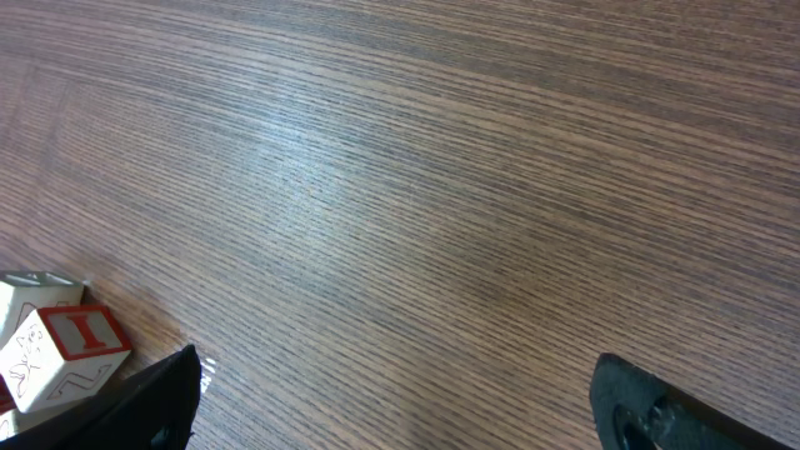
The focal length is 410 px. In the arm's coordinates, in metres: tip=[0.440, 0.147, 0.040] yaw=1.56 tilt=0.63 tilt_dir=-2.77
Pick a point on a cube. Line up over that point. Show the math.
Cube: pixel (65, 351)
Going straight down, the gripper lands at: (434, 343)
Gap right in the picture ≈ -0.144 m
Gap up in the picture ≈ -0.007 m
Picture right, in the arm's axes = (cos(yaw), sin(yaw)) = (cos(1.56), sin(1.56)) = (0.011, 1.000)
Picture up, in the arm's axes = (-sin(yaw), cos(yaw)) = (-1.000, 0.011)
Move = gap right × picture right + gap up × picture up = -0.144 × (0.011, 1.000) + (-0.007) × (-1.000, 0.011) = (0.005, -0.144) m
New position = tip + move = (0.440, 0.147) + (0.005, -0.144) = (0.445, 0.003) m
Length of the move = √(0.005² + (-0.144)²) = 0.144 m
Already lined up (within 0.02 m)? 0.144 ≥ 0.02, so no
